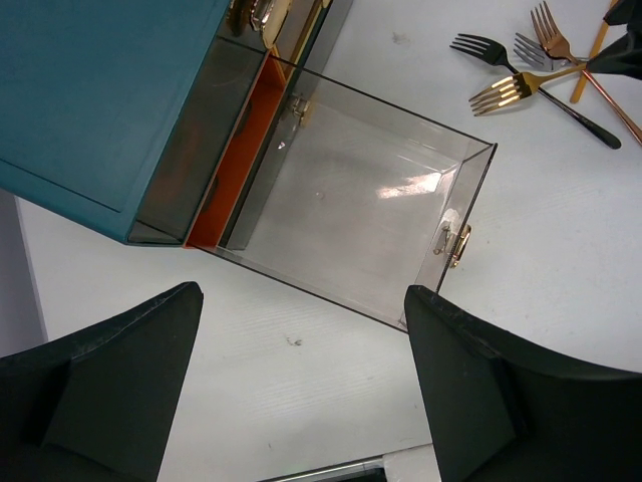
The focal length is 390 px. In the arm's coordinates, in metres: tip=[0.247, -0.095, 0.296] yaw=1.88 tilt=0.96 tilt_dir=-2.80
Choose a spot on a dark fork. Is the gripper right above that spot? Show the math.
Dark fork: pixel (485, 49)
Going straight down, the gripper lands at: (325, 282)
Gap right in the image ≈ 0.173 m
Gap up in the image ≈ 0.252 m
Image right, in the arm's axes = (cos(yaw), sin(yaw)) = (cos(1.88), sin(1.88)) = (-0.304, 0.953)
Image up, in the arm's axes = (-sin(yaw), cos(yaw)) = (-0.953, -0.304)
Move = gap right × image right + gap up × image up = 0.173 × (-0.304, 0.953) + 0.252 × (-0.953, -0.304) = (-0.293, 0.088) m
New position = tip + move = (0.247, -0.095) + (-0.293, 0.088) = (-0.046, -0.007) m
Length of the move = √((-0.293)² + 0.088²) = 0.306 m
Lined up (within 0.02 m)? 0.306 ≥ 0.02, so no
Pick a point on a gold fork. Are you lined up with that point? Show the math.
Gold fork: pixel (520, 85)
Going straight down, the gripper lands at: (325, 282)
Gap right in the image ≈ 0.208 m
Gap up in the image ≈ 0.210 m
Image right, in the arm's axes = (cos(yaw), sin(yaw)) = (cos(1.88), sin(1.88)) = (-0.304, 0.953)
Image up, in the arm's axes = (-sin(yaw), cos(yaw)) = (-0.953, -0.304)
Move = gap right × image right + gap up × image up = 0.208 × (-0.304, 0.953) + 0.210 × (-0.953, -0.304) = (-0.263, 0.134) m
New position = tip + move = (0.247, -0.095) + (-0.263, 0.134) = (-0.016, 0.039) m
Length of the move = √((-0.263)² + 0.134²) = 0.295 m
Lined up (within 0.02 m)? 0.295 ≥ 0.02, so no
